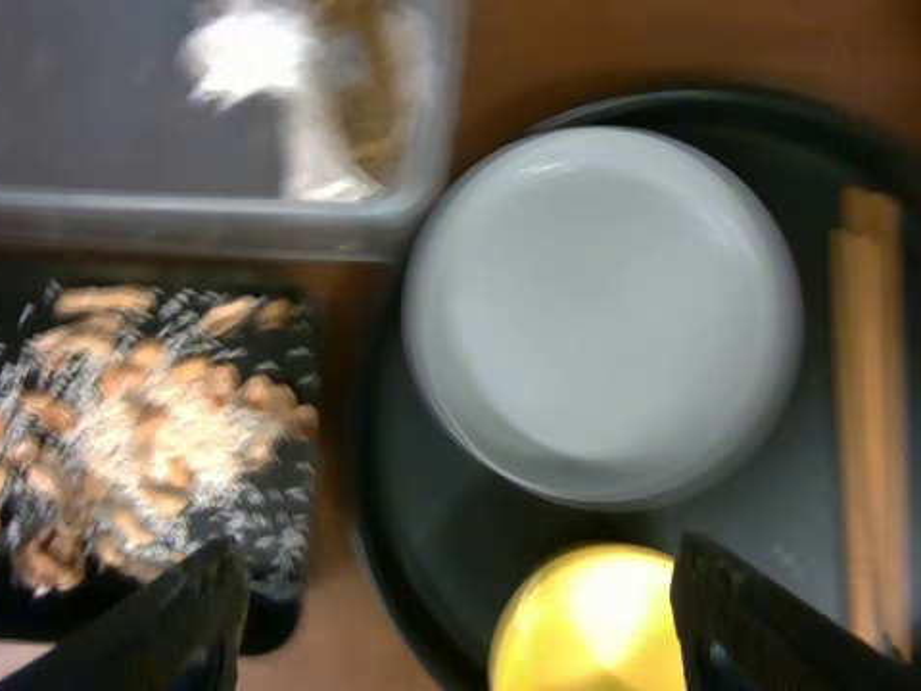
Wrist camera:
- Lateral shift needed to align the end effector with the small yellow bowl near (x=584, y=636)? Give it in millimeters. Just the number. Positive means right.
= +65
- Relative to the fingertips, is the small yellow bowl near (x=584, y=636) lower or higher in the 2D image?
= lower
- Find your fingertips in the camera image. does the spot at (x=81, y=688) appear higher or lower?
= lower
